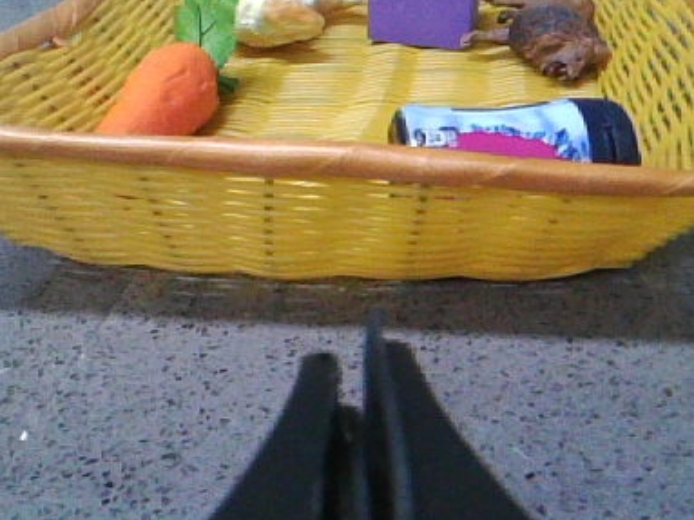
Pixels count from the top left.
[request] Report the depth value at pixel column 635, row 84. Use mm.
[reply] 396mm.
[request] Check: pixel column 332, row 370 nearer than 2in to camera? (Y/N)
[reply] N.
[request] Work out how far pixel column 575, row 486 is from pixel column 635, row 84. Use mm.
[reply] 227mm.
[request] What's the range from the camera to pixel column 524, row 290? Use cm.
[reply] 30.4cm.
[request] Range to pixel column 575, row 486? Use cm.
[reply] 22.7cm.
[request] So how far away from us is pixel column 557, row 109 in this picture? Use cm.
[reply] 29.7cm.
